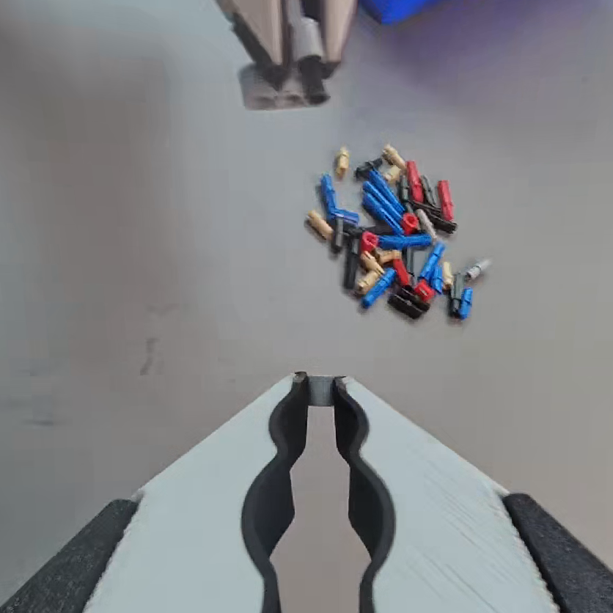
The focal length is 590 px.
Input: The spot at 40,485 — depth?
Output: About 0.178 m
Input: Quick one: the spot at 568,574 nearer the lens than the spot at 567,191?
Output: Yes
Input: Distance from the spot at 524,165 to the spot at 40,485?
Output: About 0.297 m
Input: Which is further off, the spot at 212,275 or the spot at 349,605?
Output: The spot at 212,275
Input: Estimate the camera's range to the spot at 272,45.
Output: About 0.150 m
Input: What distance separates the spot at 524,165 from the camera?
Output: About 0.351 m
